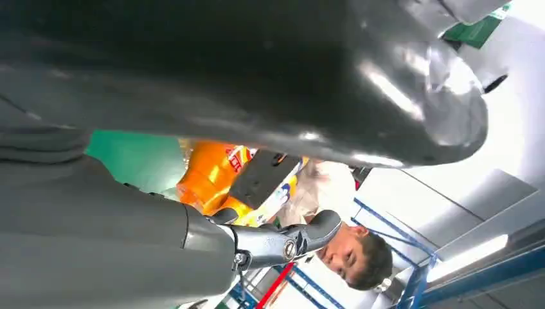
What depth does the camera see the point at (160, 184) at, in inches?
~16.6 inches.

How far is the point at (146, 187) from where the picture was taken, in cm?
~40.1 centimeters.

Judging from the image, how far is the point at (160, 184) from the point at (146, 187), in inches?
~0.9 inches.

